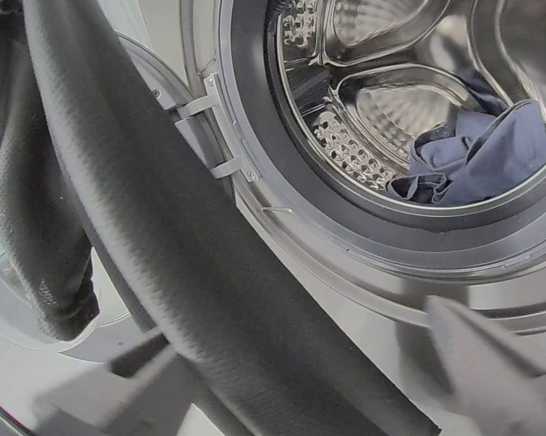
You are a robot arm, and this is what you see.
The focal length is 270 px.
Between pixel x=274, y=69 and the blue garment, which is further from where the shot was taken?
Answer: pixel x=274, y=69
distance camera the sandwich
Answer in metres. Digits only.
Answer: No sandwich in view.
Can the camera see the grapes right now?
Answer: No.
